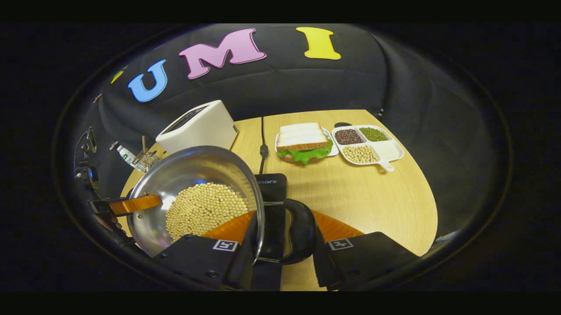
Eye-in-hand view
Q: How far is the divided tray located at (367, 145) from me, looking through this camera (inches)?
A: 9.9 in, roughly.
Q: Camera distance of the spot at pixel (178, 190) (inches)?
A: 7.7 in or so.
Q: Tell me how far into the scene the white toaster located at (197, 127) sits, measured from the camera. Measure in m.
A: Roughly 0.211 m from the viewpoint.
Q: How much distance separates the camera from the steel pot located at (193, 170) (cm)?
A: The camera is 20.4 cm from the steel pot located at (193, 170).
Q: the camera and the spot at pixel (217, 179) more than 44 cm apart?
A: No.
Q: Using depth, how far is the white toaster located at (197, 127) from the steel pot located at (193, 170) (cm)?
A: About 9.8 cm apart.
